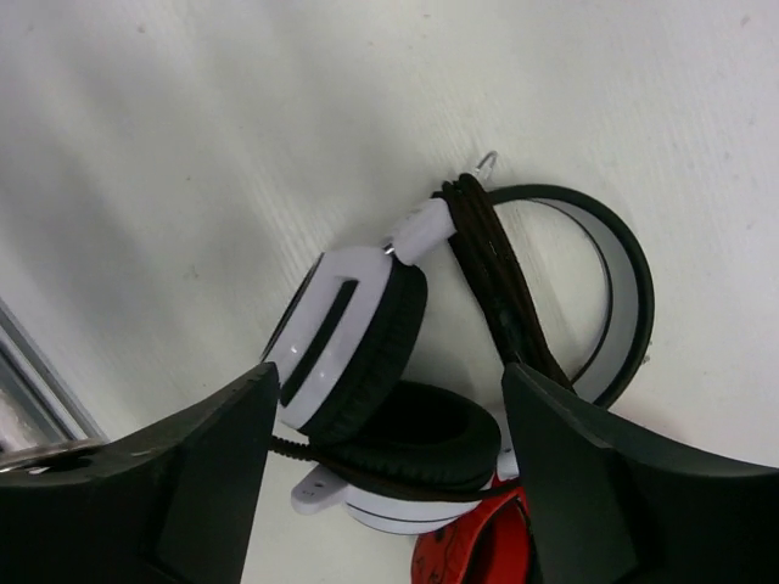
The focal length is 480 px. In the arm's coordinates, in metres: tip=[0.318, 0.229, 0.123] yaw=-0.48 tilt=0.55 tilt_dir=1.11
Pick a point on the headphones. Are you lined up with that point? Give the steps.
Headphones: at (338, 347)
Going straight down, the gripper lands at: (391, 317)
Error right in the picture ≈ -0.021 m
Error up in the picture ≈ -0.010 m
Picture right, in the arm's axes = (cos(yaw), sin(yaw)) = (cos(-0.48), sin(-0.48)) = (0.887, -0.462)
Picture up, in the arm's axes = (-sin(yaw), cos(yaw)) = (0.462, 0.887)
Move = error right * picture right + error up * picture up = -0.021 * (0.887, -0.462) + (-0.010) * (0.462, 0.887) = (-0.023, 0.001) m
Goal = tip + move = (0.318, 0.229) + (-0.023, 0.001) = (0.295, 0.230) m
Length of the move = sqrt((-0.023)^2 + 0.001^2) = 0.023 m
Lined up (within 0.02 m)? 0.023 >= 0.02, so no
